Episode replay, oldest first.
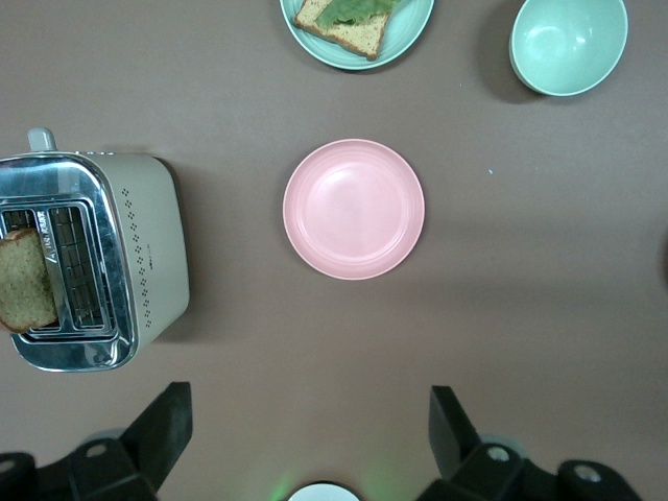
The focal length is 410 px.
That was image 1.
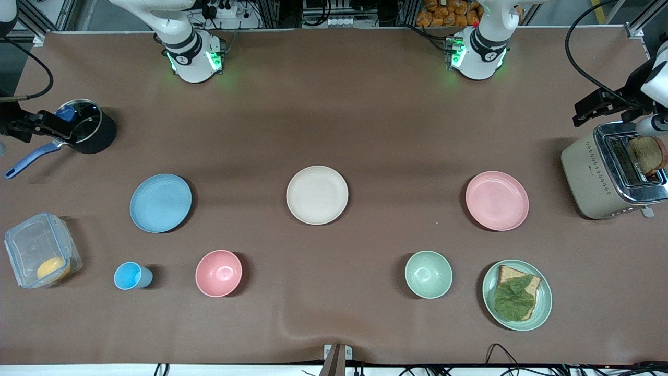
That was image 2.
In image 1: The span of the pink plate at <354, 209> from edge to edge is 8.0 inches.
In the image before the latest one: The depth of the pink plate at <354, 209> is 23.1 inches.
